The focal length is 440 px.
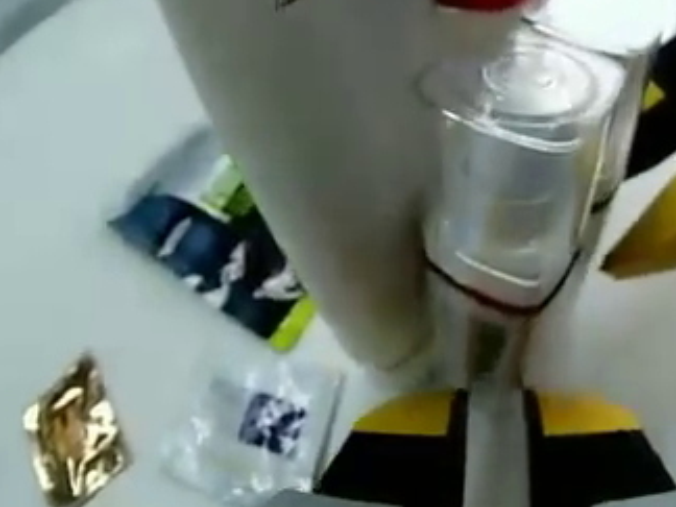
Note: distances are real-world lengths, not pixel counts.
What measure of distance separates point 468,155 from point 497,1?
3.9cm

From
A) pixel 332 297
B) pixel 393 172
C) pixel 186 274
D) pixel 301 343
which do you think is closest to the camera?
pixel 393 172

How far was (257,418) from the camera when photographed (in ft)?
0.524

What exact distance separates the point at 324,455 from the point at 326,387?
2.6cm

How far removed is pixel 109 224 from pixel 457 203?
0.240m

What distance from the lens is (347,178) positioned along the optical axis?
0.070 meters

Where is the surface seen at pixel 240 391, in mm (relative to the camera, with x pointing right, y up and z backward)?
(-41, -54, -168)

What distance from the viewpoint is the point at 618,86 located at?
0.053 metres

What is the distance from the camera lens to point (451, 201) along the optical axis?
7.0 centimetres

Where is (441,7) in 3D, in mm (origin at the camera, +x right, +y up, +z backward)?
(18, 48, -76)

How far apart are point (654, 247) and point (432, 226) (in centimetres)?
6.0

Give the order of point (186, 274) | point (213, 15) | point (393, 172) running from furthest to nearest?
point (186, 274)
point (393, 172)
point (213, 15)

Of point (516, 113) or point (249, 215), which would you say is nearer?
point (516, 113)

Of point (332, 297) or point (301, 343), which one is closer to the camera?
point (332, 297)

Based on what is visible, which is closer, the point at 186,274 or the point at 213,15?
the point at 213,15

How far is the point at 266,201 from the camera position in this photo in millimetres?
74

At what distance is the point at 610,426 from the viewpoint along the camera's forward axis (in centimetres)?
7.4

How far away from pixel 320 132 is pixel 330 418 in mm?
120

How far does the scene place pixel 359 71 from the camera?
6.1cm

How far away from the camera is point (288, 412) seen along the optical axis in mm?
159

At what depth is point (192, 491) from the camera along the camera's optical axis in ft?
0.486

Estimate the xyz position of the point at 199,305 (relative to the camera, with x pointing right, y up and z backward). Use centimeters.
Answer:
(-6.5, -2.4, -19.7)

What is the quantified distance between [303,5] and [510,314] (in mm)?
63
